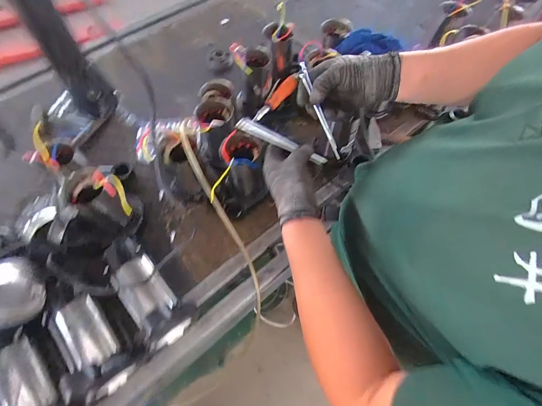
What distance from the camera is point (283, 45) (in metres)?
0.799

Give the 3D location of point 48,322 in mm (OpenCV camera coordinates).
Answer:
(-438, 237, 544)

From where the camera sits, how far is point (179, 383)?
3.544 ft

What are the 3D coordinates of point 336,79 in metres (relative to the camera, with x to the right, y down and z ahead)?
(0.100, -0.189, 0.422)

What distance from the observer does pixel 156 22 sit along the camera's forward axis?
1117 millimetres

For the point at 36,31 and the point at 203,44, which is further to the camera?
the point at 203,44

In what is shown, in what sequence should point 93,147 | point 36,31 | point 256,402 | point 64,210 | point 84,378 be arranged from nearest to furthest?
point 36,31 < point 84,378 < point 64,210 < point 93,147 < point 256,402

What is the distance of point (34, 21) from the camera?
13.23 inches

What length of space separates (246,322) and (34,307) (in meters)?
0.858

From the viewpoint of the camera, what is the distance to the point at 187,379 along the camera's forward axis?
1111 millimetres

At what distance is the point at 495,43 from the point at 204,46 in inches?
36.76

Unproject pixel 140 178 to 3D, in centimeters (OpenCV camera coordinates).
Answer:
(-37.2, -7.0, 78.5)

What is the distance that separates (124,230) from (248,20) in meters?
0.933

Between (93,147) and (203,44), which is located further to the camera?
(203,44)

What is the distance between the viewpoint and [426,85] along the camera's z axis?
1.427 ft

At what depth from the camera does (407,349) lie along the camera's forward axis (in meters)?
0.330

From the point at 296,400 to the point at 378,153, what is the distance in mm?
1120

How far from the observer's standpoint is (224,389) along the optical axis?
1167 mm

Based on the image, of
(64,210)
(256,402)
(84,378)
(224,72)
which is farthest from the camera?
(256,402)

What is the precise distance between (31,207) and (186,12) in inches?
35.88

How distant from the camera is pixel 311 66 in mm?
776

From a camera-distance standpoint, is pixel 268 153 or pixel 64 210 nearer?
pixel 268 153

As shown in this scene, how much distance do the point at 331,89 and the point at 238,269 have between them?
450mm
